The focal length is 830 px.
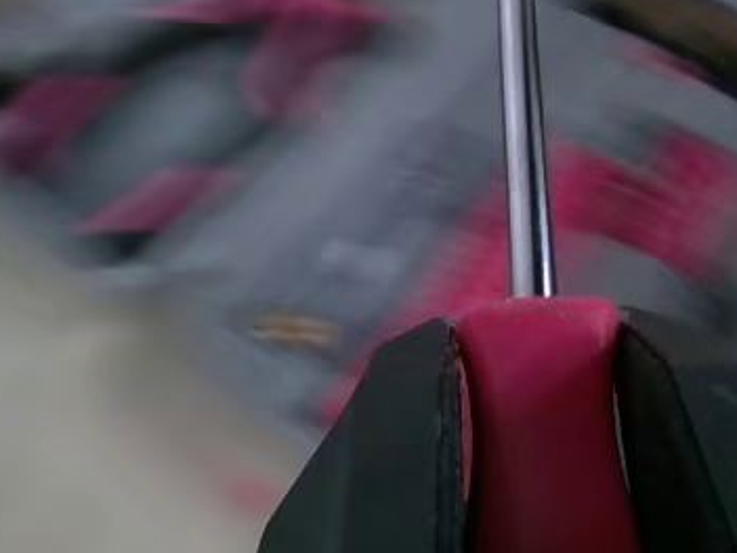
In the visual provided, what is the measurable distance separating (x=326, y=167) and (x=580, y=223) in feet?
0.209

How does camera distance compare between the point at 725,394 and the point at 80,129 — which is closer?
the point at 725,394

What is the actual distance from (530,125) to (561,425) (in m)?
0.046

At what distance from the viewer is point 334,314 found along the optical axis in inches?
7.29

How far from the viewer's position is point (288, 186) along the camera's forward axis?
0.656 feet

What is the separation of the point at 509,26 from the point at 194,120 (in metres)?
0.105

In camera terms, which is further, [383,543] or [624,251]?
[624,251]

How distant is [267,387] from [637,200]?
10.3 centimetres

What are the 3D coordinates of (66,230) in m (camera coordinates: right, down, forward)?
(-0.065, -0.010, 0.187)

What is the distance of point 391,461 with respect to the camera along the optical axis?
68 millimetres

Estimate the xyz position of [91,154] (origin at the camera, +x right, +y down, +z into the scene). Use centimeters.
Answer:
(-6.3, -2.8, 19.7)

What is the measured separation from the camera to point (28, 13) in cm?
21.4

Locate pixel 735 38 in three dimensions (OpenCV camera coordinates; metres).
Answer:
(0.110, -0.071, 0.235)

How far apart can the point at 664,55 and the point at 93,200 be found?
0.520ft

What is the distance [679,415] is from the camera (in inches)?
2.72

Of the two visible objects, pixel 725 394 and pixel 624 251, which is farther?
pixel 624 251

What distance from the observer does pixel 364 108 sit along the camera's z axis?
213mm

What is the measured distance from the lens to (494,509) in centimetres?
8.0

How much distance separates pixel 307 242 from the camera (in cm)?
19.3

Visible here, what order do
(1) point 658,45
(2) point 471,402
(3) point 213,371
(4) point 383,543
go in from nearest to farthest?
(4) point 383,543
(2) point 471,402
(3) point 213,371
(1) point 658,45

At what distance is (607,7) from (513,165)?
0.497 feet

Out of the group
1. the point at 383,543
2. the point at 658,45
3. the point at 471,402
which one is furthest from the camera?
the point at 658,45

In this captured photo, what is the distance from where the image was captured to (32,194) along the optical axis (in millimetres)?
190
